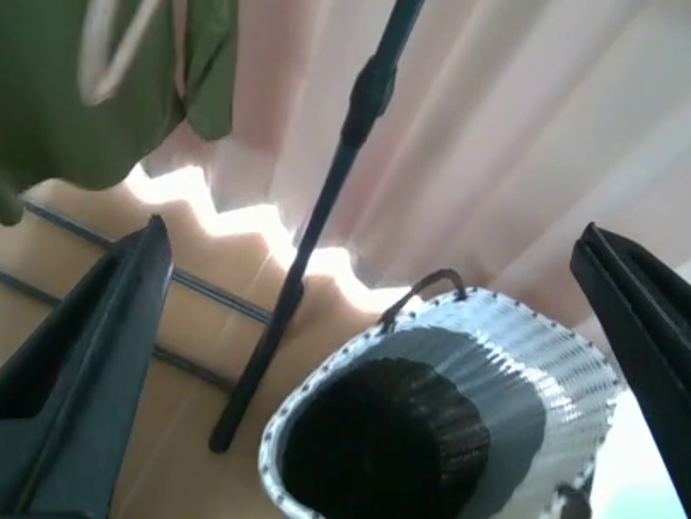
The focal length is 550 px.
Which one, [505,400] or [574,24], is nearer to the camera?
[574,24]

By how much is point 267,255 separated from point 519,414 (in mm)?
584

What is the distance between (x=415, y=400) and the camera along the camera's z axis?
1.09 meters

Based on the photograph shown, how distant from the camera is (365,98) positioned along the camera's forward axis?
45.3 centimetres

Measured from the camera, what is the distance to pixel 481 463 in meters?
0.98

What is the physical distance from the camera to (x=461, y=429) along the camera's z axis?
3.485 feet

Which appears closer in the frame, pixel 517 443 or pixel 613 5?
pixel 613 5

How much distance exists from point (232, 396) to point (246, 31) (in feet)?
2.13

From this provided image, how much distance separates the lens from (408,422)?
1087 mm

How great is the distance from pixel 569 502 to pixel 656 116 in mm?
475

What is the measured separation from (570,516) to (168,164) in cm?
95.1

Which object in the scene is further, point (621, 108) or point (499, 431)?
point (499, 431)

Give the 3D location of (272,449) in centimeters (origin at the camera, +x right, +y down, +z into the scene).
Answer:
(-9.1, 23.4, 68.0)

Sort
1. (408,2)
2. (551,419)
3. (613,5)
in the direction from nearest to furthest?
(408,2), (613,5), (551,419)

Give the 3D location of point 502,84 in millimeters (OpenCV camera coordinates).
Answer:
(197, -221, 706)

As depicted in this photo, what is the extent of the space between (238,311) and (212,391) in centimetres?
16.6

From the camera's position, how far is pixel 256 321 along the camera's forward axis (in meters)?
1.12

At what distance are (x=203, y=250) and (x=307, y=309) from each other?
24.8cm

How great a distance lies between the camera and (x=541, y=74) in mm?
672

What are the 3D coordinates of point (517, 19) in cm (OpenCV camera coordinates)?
(19.1, -26.8, 62.3)

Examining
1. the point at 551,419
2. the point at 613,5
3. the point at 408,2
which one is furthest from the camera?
the point at 551,419

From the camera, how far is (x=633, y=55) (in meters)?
0.61

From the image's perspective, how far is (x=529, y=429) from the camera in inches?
35.09
